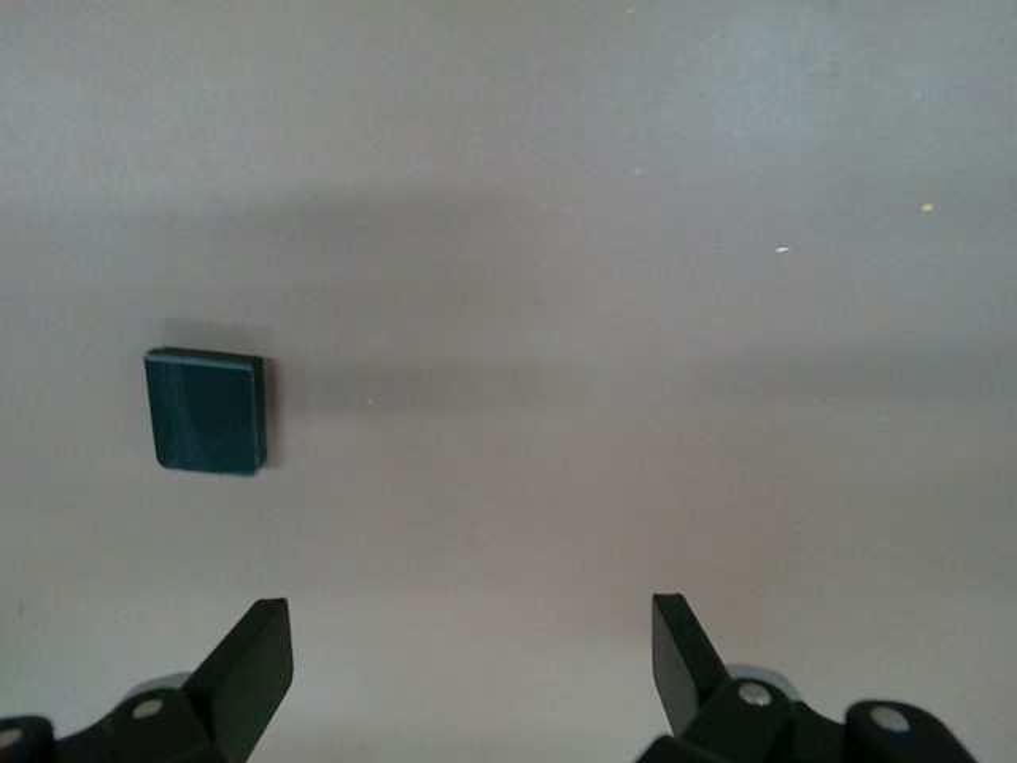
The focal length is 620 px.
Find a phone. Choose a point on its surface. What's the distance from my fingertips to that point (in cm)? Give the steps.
Where the fingertips would meet: at (471, 607), depth ≈ 16.4 cm
Phone: at (207, 410), depth ≈ 40.1 cm
Ahead = object depth − fingertip depth = 40.1 − 16.4 = 23.7 cm
Right of the fingertips ≈ -18.9 cm
Down from the fingertips ≈ -4.2 cm
Total distance = √(ahead² + right² + down²) = √(23.7² + (-18.9)² + (-4.2)²) = 30.6 cm
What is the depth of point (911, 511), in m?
0.425
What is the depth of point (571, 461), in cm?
42.3
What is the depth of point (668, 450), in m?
0.417
